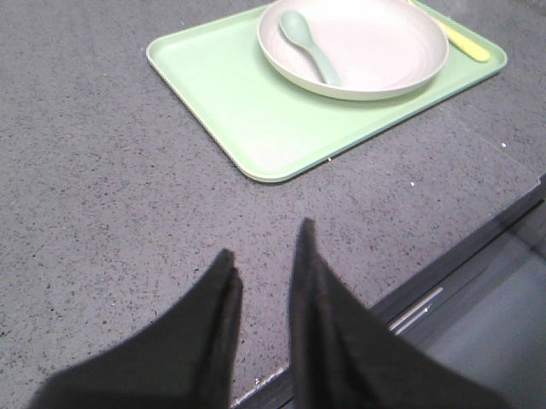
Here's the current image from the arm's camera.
1. Tell which is farther away: the surface at (91, 257) or the surface at (77, 149).
The surface at (77, 149).
2. how much further back is the surface at (182, 169) compared to the surface at (26, 334)
Round it. Spell it out.
Ten centimetres.
3. the depth at the surface at (12, 193)? Round it. Spell it out.
Thirty-seven centimetres.
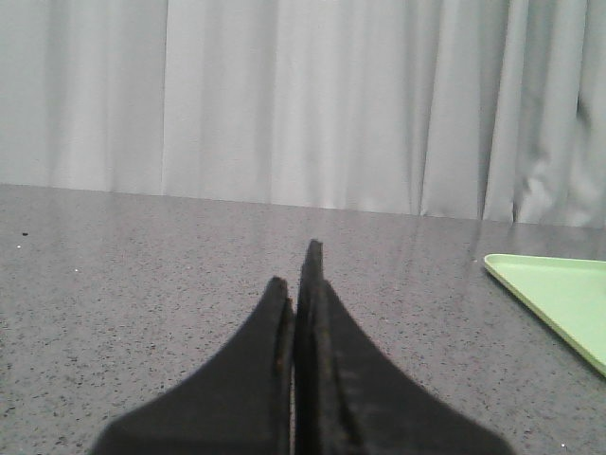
4. Tell which is farther away: the surface at (215, 381) or the surface at (418, 308).
The surface at (418, 308).
5. how much further back is the surface at (541, 401) compared to the surface at (268, 342)
Round it. Spell it out.
Twenty-two centimetres.
6. the depth at the surface at (515, 68)? Round it. Spell it out.
Seventy-four centimetres.
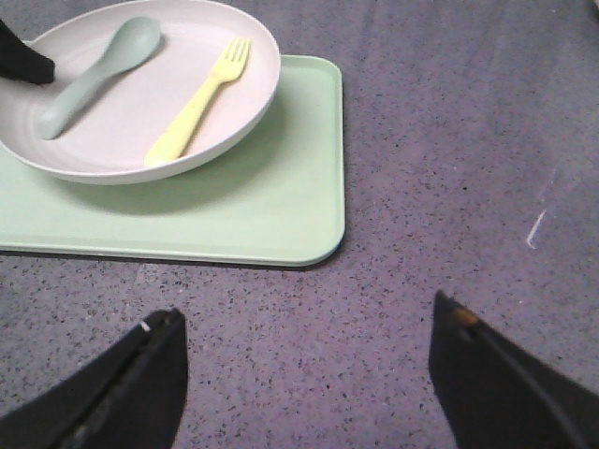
7. Tell which is farther away: the surface at (46, 156) or the surface at (167, 282).
The surface at (46, 156).
8. how much further back is the surface at (283, 49) compared to the surface at (182, 302)
Round it. Spell it out.
Twenty-two centimetres.
9. the depth at the surface at (326, 358)? Round it. Spell it out.
Twenty-seven centimetres.
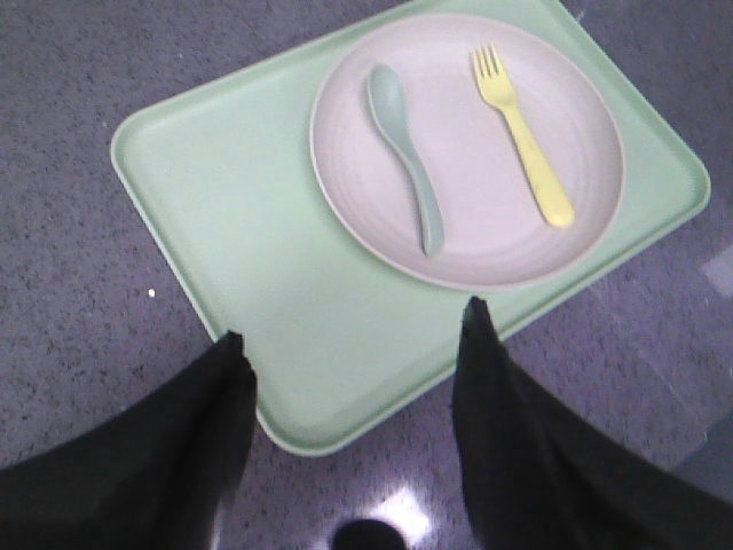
10. Tell which is farther away: the surface at (496, 513) or the surface at (379, 471).
The surface at (379, 471).
11. the depth at the surface at (556, 246)? Round it. Spell it out.
Thirty-nine centimetres.
